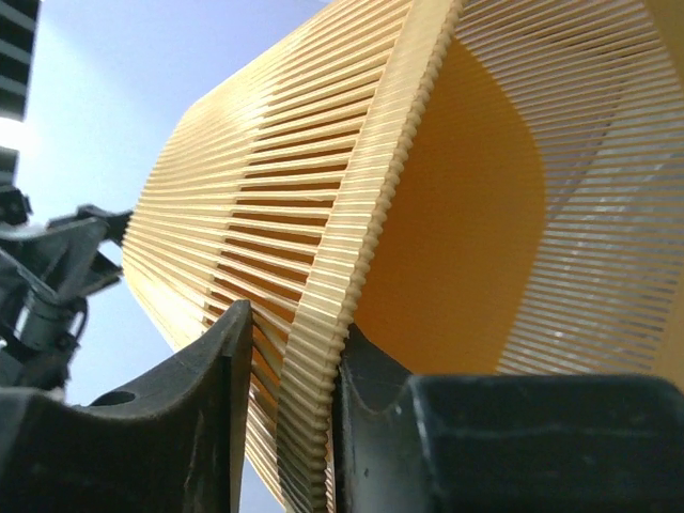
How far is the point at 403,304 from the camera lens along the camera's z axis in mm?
252

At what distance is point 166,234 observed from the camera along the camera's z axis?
229 millimetres

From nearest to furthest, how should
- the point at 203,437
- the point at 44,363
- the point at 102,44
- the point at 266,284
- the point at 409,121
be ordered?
1. the point at 203,437
2. the point at 409,121
3. the point at 266,284
4. the point at 44,363
5. the point at 102,44

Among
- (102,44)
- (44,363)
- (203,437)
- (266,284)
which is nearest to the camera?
(203,437)

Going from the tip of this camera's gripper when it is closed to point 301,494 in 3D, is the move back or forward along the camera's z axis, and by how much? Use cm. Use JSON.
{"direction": "back", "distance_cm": 4.5}

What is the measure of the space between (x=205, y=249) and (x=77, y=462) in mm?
142

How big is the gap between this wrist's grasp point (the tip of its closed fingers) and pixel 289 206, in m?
0.034

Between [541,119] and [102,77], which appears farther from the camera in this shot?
[102,77]

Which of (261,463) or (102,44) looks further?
(102,44)

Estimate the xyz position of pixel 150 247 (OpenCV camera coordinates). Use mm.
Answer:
(-105, -5, 246)

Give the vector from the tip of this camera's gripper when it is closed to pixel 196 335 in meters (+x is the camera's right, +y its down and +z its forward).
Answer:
(-0.036, 0.010, 0.014)

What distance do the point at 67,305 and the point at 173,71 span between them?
0.468 m

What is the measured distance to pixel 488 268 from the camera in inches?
10.39

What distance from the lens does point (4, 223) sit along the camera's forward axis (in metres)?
0.457

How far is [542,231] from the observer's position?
267 millimetres

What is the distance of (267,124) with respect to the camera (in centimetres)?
17.4

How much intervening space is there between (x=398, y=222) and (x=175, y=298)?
0.122 meters

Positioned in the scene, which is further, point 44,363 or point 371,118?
point 44,363

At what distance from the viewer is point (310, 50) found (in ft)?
0.573

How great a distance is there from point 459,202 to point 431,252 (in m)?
0.031

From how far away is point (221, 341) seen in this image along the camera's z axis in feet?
0.337

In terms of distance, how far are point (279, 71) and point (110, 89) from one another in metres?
0.734

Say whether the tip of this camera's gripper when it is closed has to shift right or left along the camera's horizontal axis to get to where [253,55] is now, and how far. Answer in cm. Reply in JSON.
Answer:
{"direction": "left", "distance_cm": 12.9}

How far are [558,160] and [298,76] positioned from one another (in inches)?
6.24

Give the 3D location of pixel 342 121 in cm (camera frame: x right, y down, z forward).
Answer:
(0.0, -3.9, 13.4)

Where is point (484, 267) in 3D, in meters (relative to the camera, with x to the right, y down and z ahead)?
(0.079, 0.006, 0.263)

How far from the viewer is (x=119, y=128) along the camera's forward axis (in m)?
0.786
